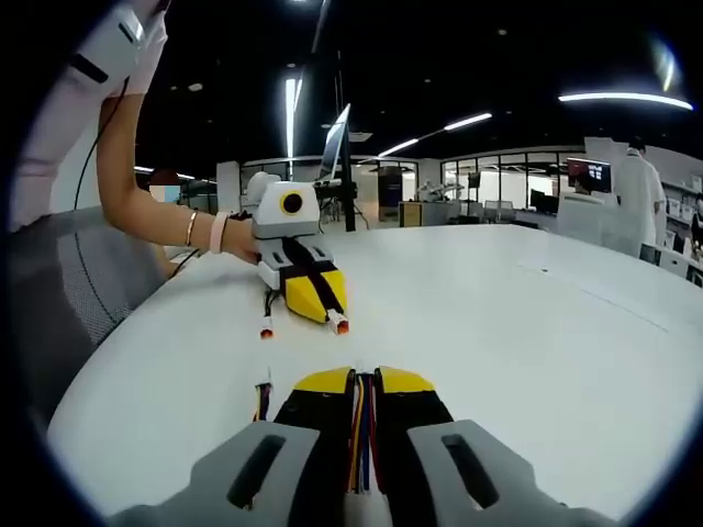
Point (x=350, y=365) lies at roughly 143 mm from the camera.
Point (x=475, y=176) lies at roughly 4178 mm from the camera.
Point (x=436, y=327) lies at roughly 181 mm from the camera.
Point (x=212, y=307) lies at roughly 222 mm from the camera.
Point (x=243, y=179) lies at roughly 4702 mm from the camera.
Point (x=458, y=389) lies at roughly 113 mm from the camera.
